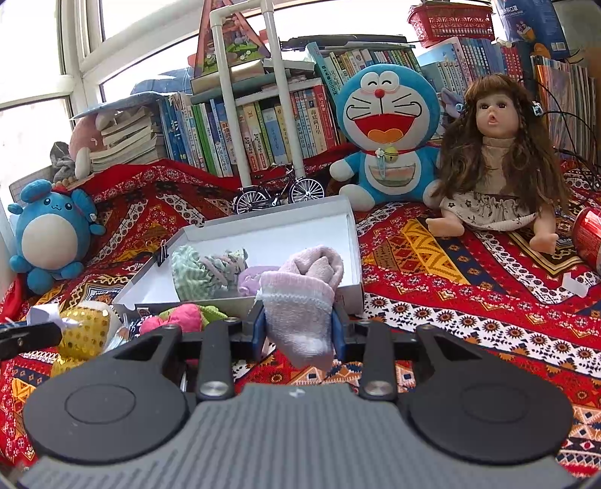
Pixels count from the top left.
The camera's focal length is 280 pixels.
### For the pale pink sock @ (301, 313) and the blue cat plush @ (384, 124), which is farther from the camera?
It's the blue cat plush.

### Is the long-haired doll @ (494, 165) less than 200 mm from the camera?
No

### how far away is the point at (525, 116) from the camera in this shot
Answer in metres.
Its depth is about 0.258 m.

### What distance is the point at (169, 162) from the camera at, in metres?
That's 0.527 m.

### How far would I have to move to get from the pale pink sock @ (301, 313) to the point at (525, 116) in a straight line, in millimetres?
approx 389 mm

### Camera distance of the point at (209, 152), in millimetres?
The depth is 560 mm.

